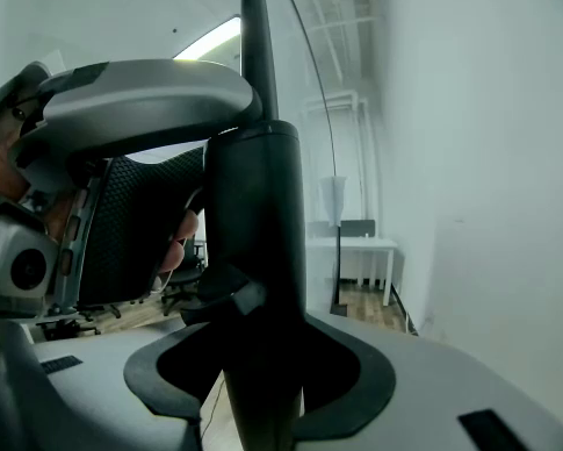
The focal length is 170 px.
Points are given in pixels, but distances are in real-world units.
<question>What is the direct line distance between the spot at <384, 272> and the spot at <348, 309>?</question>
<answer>0.89 meters</answer>
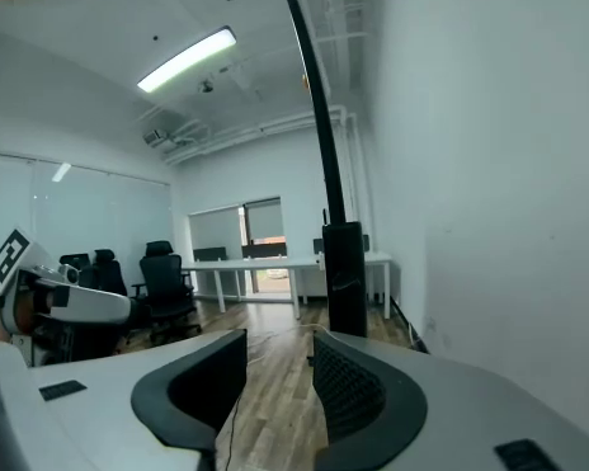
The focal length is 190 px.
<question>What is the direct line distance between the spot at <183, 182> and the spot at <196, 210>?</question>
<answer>0.66 meters</answer>
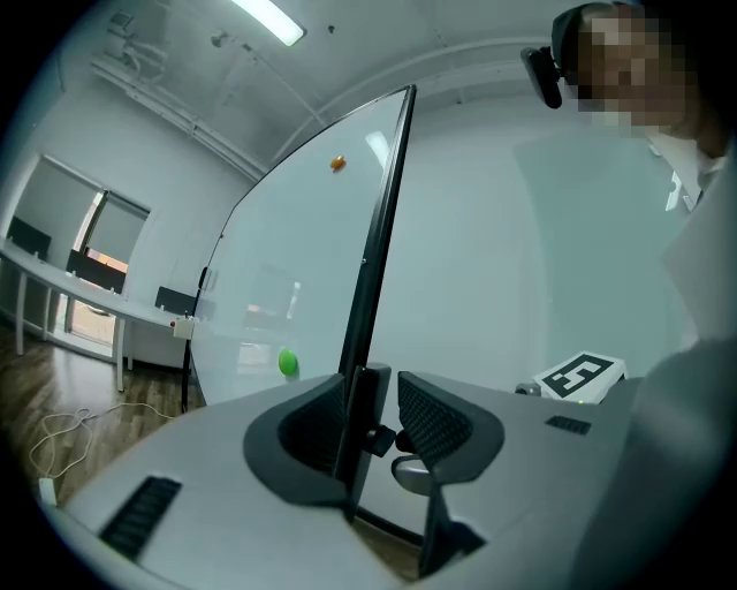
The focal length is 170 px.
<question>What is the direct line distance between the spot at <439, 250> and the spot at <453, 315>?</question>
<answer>0.30 meters</answer>
